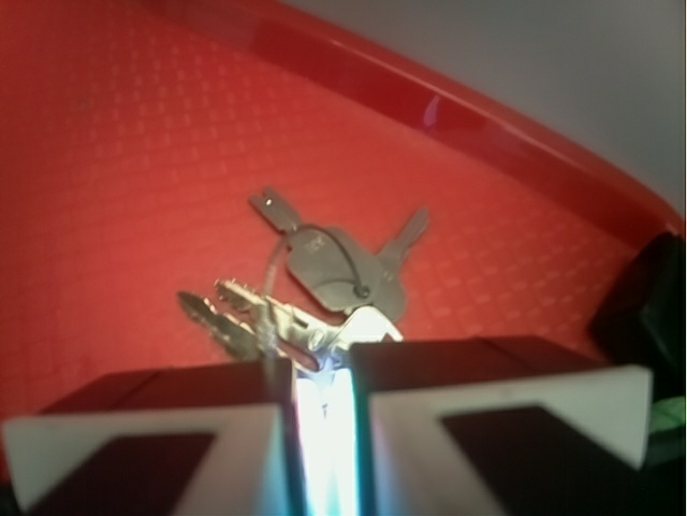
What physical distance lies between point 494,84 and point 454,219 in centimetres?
5.6

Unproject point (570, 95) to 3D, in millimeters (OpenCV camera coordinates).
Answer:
(90, -62, 123)

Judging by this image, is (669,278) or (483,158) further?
(483,158)

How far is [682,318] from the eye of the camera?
0.329ft

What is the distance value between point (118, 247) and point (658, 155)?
19.3 cm

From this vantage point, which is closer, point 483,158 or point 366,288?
point 366,288

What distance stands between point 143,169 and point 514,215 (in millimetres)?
133

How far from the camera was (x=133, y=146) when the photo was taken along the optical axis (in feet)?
0.39

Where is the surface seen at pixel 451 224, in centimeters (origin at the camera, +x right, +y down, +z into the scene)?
(4.4, -1.4, 12.5)

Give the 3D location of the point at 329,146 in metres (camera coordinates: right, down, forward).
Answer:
(0.001, -0.043, 0.130)

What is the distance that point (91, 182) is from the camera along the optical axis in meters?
0.11

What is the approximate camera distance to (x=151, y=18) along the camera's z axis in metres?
0.14

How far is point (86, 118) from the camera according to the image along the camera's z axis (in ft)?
0.39

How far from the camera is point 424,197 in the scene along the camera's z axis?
128mm

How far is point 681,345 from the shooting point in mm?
97

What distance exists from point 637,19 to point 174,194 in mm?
160

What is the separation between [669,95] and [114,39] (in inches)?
8.37

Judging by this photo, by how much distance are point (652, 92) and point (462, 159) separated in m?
0.07

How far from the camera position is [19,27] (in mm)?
134

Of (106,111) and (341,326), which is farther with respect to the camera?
(106,111)

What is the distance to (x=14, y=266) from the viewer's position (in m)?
0.10
